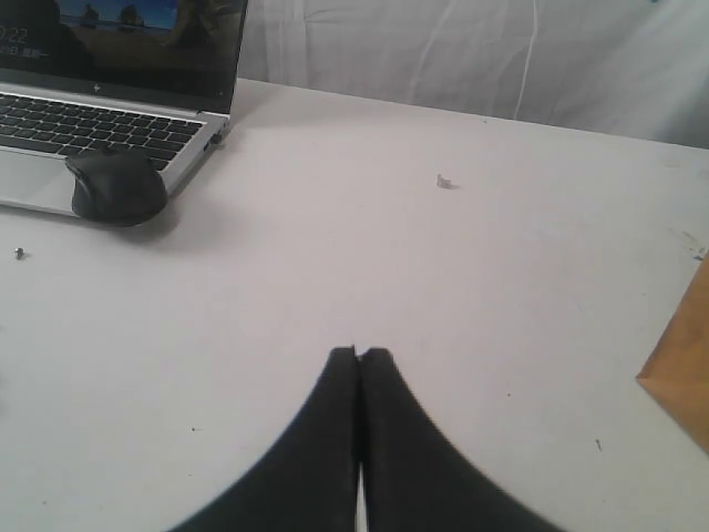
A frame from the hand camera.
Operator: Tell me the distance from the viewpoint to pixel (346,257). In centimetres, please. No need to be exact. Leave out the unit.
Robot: 43
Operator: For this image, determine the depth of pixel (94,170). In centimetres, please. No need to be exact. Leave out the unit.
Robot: 40
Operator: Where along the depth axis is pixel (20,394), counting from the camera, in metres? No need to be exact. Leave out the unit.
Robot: 0.30
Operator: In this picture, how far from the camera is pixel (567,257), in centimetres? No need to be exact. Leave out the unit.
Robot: 46
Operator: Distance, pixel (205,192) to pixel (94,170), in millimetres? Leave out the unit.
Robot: 98
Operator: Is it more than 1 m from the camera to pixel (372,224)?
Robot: No
